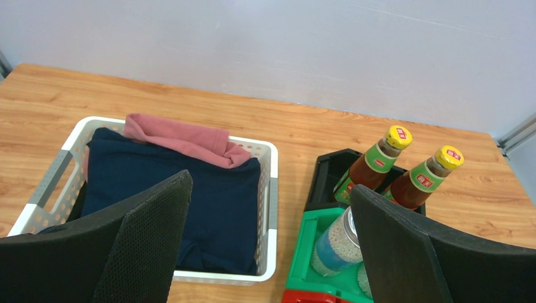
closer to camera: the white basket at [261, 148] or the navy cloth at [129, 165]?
navy cloth

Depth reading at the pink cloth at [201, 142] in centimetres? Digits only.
41.4

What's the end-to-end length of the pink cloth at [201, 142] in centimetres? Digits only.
18.7

